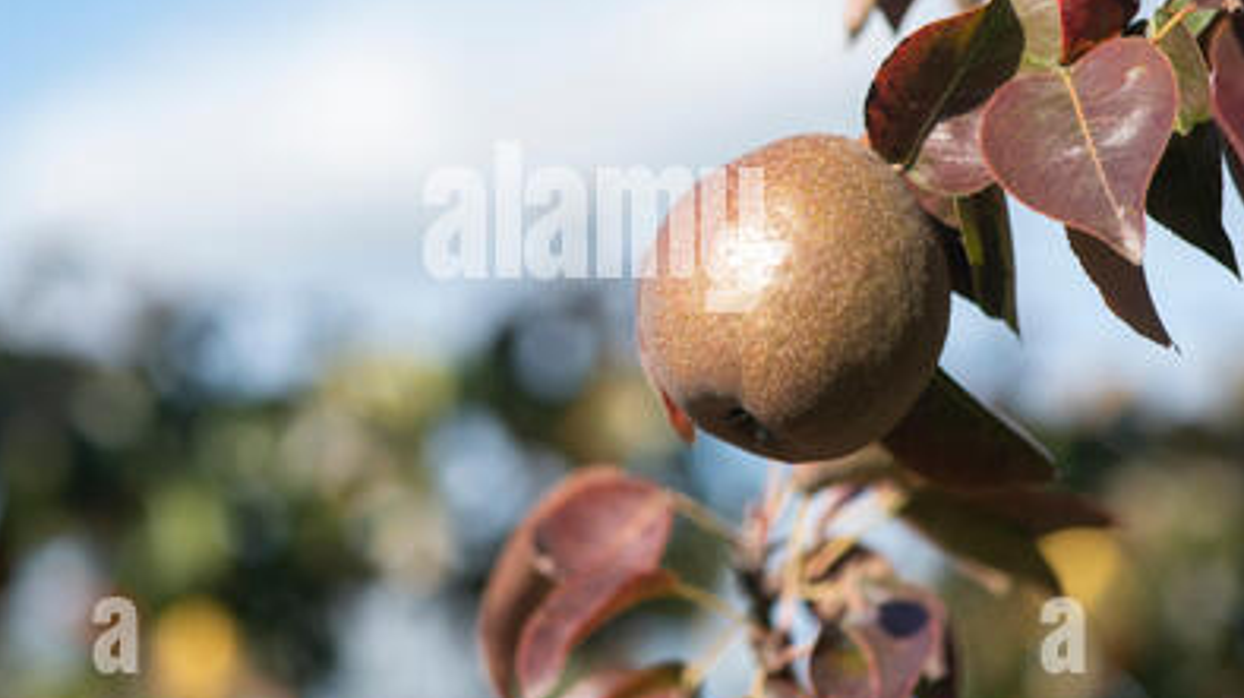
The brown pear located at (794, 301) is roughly 6 centimetres across.
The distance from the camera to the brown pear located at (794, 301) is 49 centimetres.
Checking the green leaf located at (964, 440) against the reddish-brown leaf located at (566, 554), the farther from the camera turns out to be the reddish-brown leaf.
